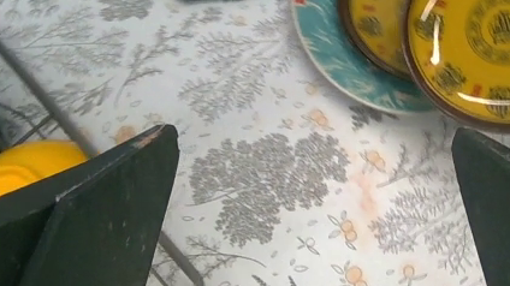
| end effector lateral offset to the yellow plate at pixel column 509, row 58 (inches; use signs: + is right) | 5.4 |
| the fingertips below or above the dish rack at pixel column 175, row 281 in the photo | above |
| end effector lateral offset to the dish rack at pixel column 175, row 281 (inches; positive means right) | -4.3 |
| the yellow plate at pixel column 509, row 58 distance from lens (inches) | 13.2 |
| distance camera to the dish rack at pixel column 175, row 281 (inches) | 14.2 |
